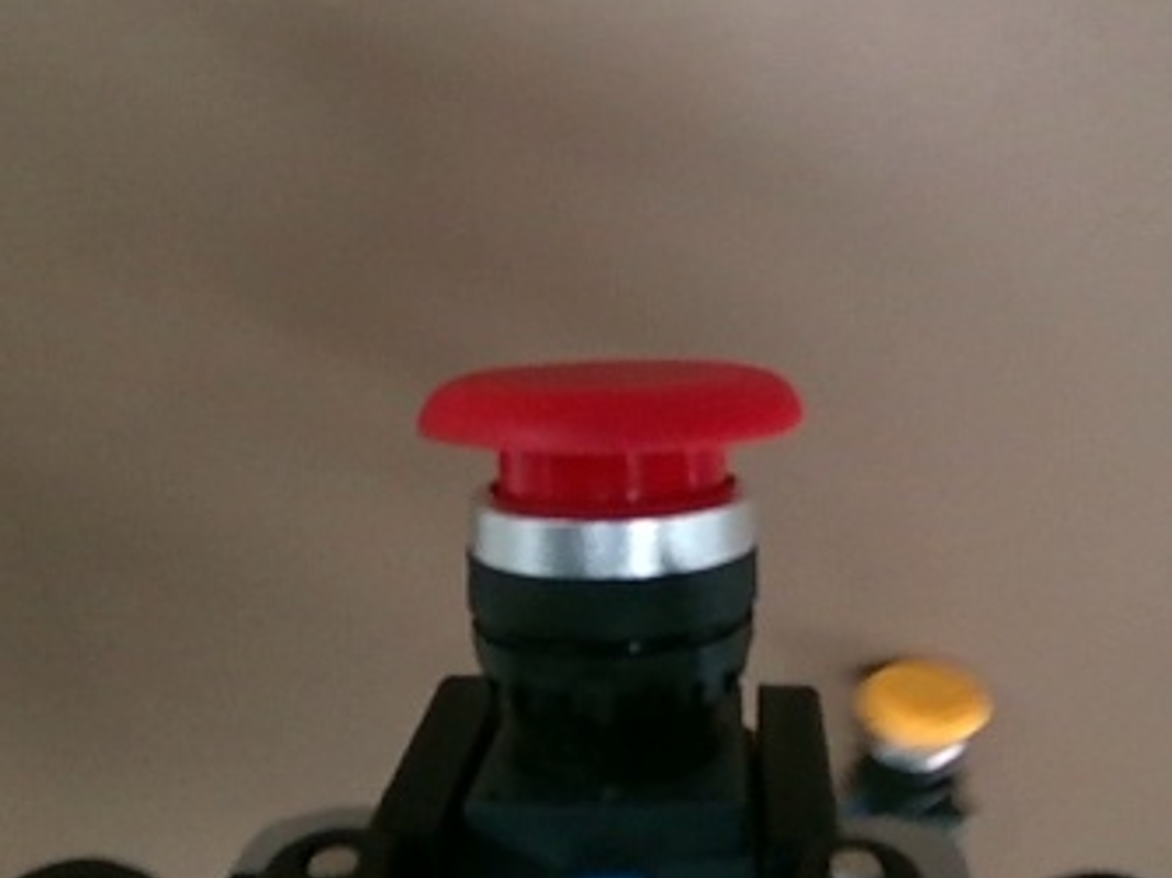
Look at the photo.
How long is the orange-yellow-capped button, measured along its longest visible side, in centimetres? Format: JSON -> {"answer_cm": 4.4}
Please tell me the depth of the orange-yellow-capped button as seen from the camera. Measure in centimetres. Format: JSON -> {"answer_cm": 43.1}
